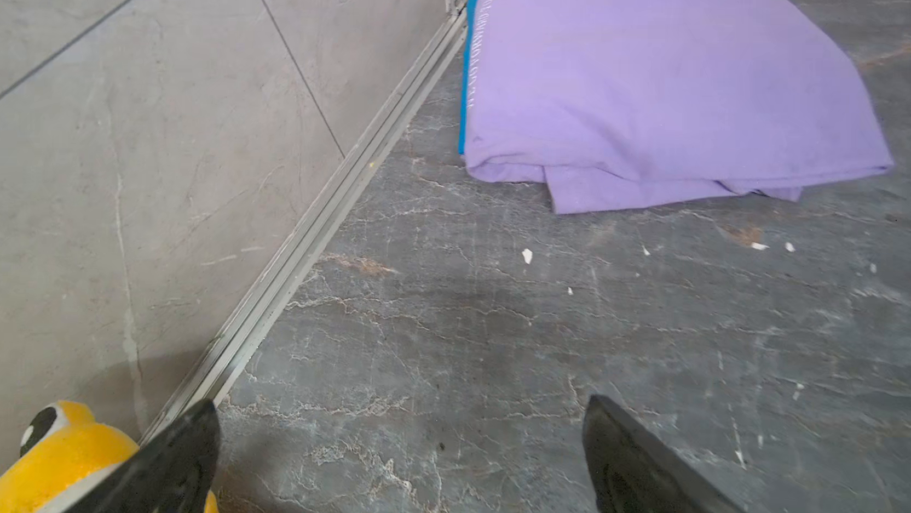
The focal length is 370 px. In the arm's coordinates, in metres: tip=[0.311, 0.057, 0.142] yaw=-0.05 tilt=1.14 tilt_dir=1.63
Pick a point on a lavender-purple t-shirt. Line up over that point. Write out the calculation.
Lavender-purple t-shirt: pixel (661, 73)
Where the gripper would land: (463, 473)
Error right in the picture ≈ 0.163 m
Error up in the picture ≈ 0.205 m
Picture right, in the arm's axes = (cos(yaw), sin(yaw)) = (cos(-0.05), sin(-0.05)) = (0.999, -0.050)
Picture up, in the arm's axes = (-sin(yaw), cos(yaw)) = (0.050, 0.999)
Move = error right × picture right + error up × picture up = 0.163 × (0.999, -0.050) + 0.205 × (0.050, 0.999) = (0.173, 0.197) m
Goal = tip + move = (0.311, 0.057) + (0.173, 0.197) = (0.484, 0.254) m
Distance to move = √(0.173² + 0.197²) = 0.262 m
Lined up before the move (within 0.02 m)? 0.262 ≥ 0.02, so no
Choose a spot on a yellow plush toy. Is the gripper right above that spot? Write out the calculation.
Yellow plush toy: pixel (64, 460)
Where the gripper would land: (463, 473)
Error right in the picture ≈ -0.199 m
Error up in the picture ≈ 0.006 m
Picture right, in the arm's axes = (cos(yaw), sin(yaw)) = (cos(-0.05), sin(-0.05)) = (0.999, -0.050)
Picture up, in the arm's axes = (-sin(yaw), cos(yaw)) = (0.050, 0.999)
Move = error right × picture right + error up × picture up = -0.199 × (0.999, -0.050) + 0.006 × (0.050, 0.999) = (-0.199, 0.016) m
Goal = tip + move = (0.311, 0.057) + (-0.199, 0.016) = (0.112, 0.073) m
Distance to move = √((-0.199)² + 0.016²) = 0.200 m
Lined up (within 0.02 m)? 0.200 ≥ 0.02, so no
